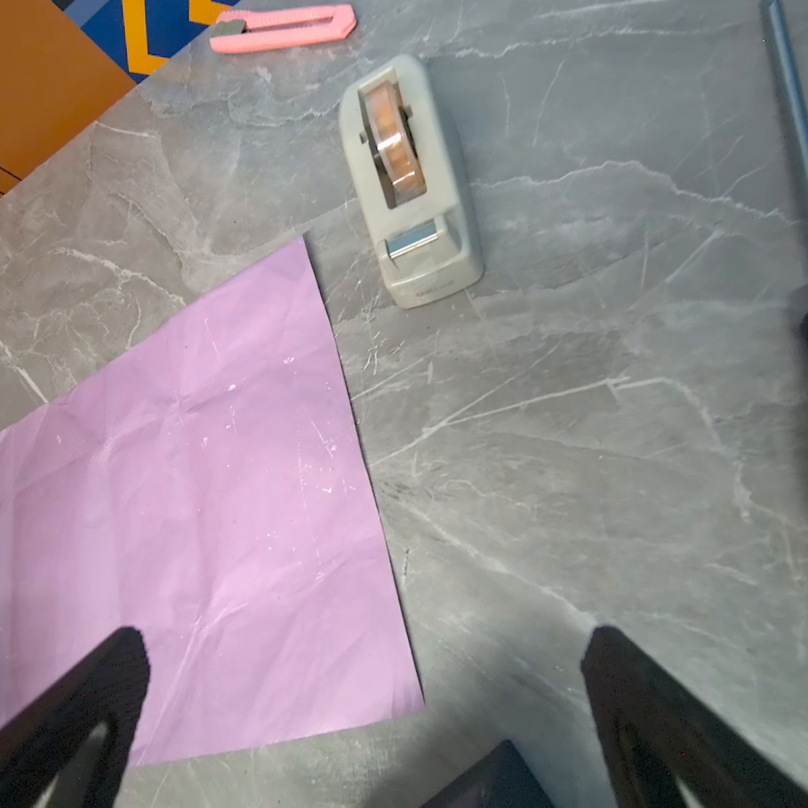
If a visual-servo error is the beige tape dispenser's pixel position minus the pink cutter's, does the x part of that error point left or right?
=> right
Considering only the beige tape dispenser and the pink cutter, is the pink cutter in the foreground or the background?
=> the background
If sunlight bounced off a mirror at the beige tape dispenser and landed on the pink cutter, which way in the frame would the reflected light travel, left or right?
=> left
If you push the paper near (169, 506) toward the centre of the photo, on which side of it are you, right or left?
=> left
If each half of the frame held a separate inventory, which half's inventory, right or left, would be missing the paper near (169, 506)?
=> right
